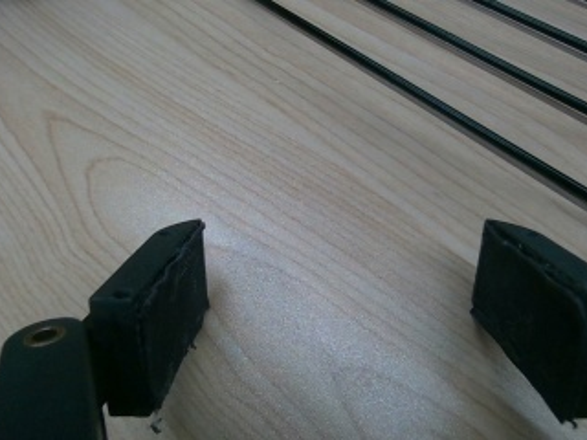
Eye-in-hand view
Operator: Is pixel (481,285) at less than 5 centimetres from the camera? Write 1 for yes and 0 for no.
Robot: 0
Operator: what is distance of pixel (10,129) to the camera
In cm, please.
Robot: 14 centimetres.
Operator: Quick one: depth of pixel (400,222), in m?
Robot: 0.11 metres.
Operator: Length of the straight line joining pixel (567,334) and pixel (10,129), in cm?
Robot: 17 centimetres.
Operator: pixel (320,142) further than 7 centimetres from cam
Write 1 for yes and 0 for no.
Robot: 1
